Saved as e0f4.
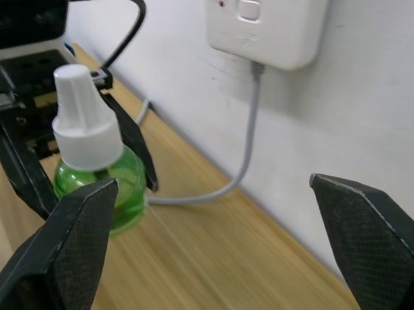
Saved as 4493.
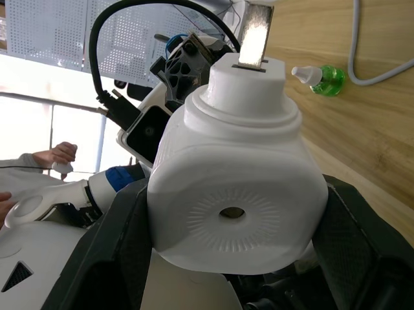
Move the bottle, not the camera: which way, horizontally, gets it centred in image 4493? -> Left.
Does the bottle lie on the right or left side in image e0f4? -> Left.
